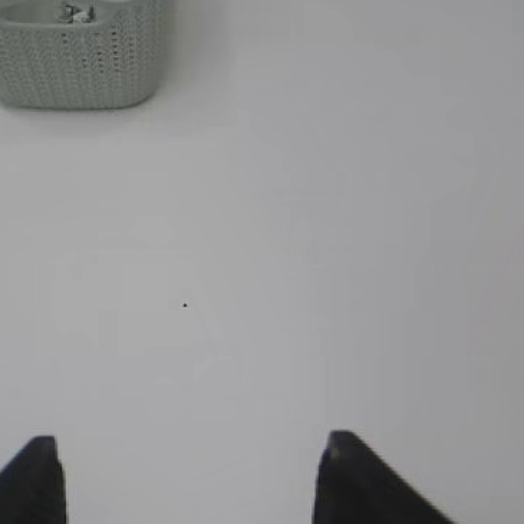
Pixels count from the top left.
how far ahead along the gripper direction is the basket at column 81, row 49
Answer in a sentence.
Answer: The basket at column 81, row 49 lies ahead of the gripper tips, along the gripper axis, by 15.8 inches.
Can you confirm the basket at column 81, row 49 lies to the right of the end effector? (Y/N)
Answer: N
